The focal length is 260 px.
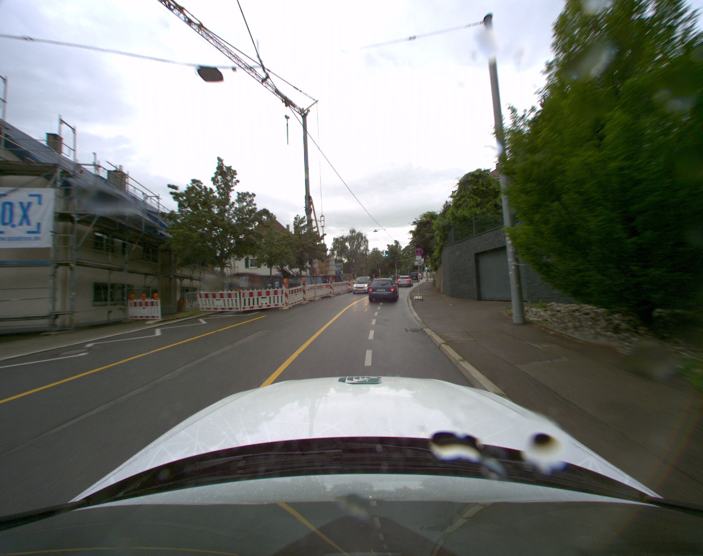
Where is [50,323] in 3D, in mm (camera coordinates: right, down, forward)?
(-13533, 2040, 11636)

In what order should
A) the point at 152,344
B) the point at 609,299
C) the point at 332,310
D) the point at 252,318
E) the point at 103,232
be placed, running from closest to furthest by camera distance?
the point at 609,299
the point at 152,344
the point at 252,318
the point at 332,310
the point at 103,232

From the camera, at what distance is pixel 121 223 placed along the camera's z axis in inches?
486

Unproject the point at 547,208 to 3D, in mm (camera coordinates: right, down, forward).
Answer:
(3711, -1289, 5098)

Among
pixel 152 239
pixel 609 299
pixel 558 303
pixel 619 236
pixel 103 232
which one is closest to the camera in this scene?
pixel 619 236

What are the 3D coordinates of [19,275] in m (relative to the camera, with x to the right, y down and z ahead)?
(-14.81, -0.06, 11.56)

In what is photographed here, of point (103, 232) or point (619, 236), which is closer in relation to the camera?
point (619, 236)

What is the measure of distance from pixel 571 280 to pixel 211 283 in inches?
1025

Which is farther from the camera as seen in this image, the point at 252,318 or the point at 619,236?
the point at 252,318

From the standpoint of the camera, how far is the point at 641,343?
14.1ft

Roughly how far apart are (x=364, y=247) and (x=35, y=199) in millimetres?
48679

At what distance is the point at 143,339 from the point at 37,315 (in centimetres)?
758

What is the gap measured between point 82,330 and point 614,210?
17212 mm

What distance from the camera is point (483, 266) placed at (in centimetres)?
1265

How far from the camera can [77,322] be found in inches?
494

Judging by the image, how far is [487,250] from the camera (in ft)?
40.4

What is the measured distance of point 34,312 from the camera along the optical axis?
11.5 meters

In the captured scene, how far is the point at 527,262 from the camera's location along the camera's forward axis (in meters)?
5.53

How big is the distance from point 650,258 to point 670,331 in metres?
1.35

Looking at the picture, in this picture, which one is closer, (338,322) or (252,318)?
(338,322)

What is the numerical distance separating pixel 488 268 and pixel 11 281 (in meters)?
21.3

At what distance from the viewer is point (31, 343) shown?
8.65m

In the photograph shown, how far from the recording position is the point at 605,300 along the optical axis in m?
4.71
